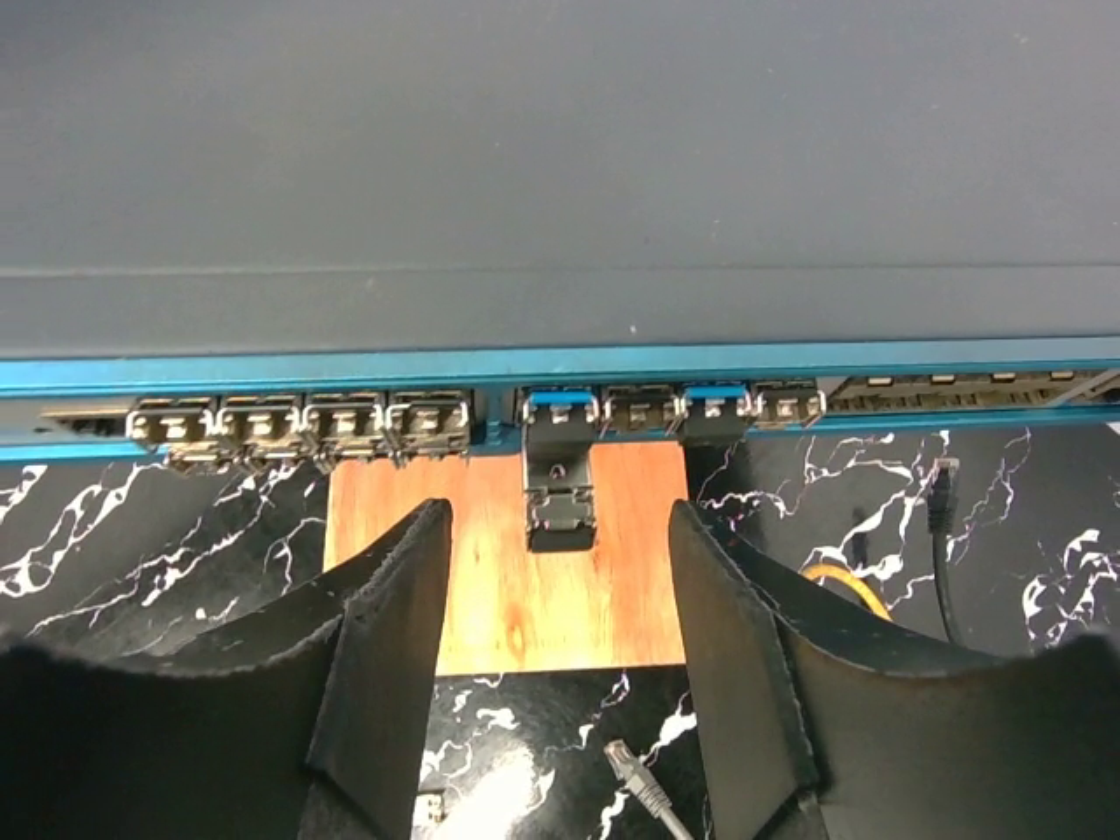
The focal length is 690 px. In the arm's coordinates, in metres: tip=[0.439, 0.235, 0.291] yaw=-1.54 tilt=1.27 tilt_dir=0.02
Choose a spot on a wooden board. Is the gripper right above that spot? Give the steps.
Wooden board: at (597, 608)
Spot straight below the gripper: (558, 516)
Gap right in the picture ≈ 0.027 m
Gap up in the picture ≈ 0.019 m, ignoring height (the point only appears below the landing spot because of the viewpoint)
Picture right, in the arm's axes = (cos(yaw), sin(yaw)) = (cos(-1.54), sin(-1.54)) = (0.031, -1.000)
Picture up, in the arm's axes = (-sin(yaw), cos(yaw)) = (1.000, 0.031)
Move = gap right × picture right + gap up × picture up = 0.027 × (0.031, -1.000) + 0.019 × (1.000, 0.031) = (0.020, -0.026) m
New position = tip + move = (0.439, 0.235) + (0.020, -0.026) = (0.459, 0.209) m
Distance to move = √(0.020² + (-0.026)²) = 0.033 m
Lined up (within 0.02 m)? 0.033 ≥ 0.02, so no
